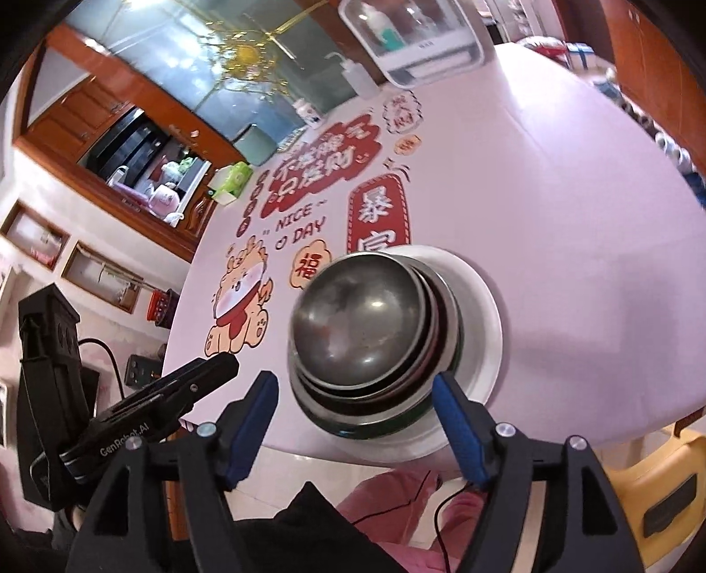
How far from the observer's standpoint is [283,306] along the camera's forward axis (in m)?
0.404

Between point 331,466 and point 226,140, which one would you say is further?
point 331,466

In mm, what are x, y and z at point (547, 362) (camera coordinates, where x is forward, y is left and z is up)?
(182, -166, -62)

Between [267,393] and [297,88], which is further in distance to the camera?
[297,88]

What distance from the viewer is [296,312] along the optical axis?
0.745 ft

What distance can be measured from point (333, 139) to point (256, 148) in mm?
325

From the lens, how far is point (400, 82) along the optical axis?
1.700ft

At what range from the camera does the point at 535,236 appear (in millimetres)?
235

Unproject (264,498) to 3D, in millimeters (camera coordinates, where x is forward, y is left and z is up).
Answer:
(1074, 485, -1131)

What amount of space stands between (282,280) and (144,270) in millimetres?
1744

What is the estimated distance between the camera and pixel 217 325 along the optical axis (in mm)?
504

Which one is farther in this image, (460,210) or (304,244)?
(304,244)

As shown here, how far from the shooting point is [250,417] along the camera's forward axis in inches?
3.22

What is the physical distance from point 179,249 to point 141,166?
1.133 metres

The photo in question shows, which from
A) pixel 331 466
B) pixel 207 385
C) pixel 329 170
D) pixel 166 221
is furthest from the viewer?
pixel 166 221

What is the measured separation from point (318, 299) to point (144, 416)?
15.9cm

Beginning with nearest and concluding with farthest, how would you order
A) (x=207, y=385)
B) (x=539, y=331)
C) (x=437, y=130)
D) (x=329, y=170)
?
(x=207, y=385) → (x=539, y=331) → (x=437, y=130) → (x=329, y=170)

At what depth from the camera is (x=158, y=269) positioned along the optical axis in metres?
1.564

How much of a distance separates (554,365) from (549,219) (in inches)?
6.11

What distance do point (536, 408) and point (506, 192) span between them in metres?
0.241

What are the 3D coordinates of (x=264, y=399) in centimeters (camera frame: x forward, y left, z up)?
(9.5, 3.4, -4.3)

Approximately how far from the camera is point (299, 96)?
715 mm

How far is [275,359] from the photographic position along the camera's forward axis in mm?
364
